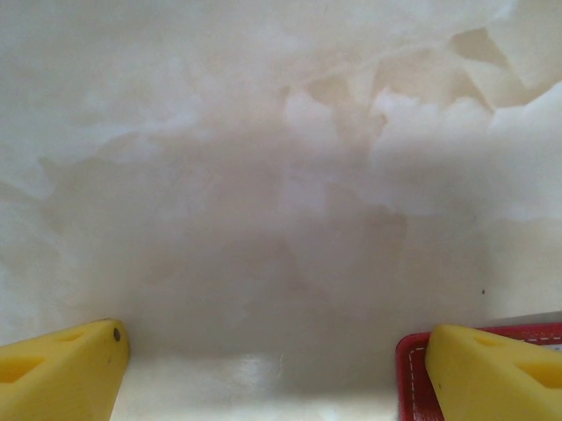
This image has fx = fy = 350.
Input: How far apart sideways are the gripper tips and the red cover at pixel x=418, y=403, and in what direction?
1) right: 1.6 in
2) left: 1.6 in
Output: 1) right: 1.6 in
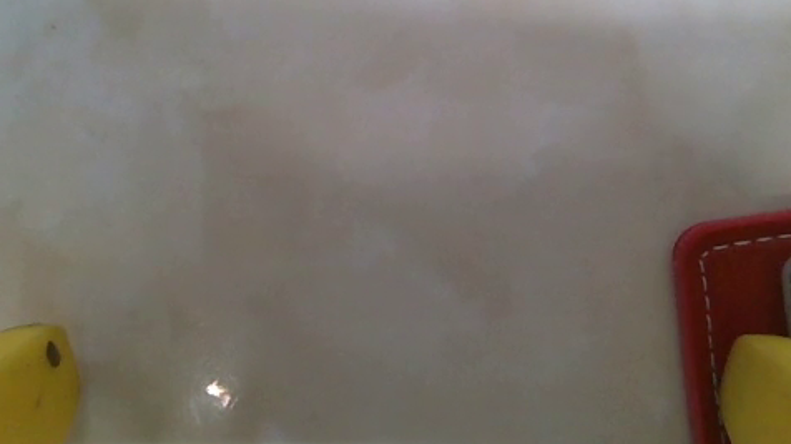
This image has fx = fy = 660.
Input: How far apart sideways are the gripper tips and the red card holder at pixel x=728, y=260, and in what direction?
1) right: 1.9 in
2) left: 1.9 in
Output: 1) right: 1.9 in
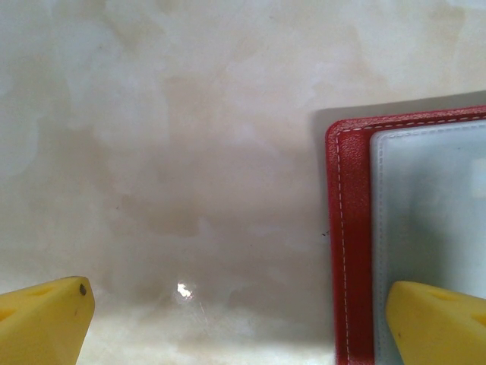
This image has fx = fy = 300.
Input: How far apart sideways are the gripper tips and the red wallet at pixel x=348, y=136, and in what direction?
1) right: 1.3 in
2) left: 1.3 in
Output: 1) right: 1.3 in
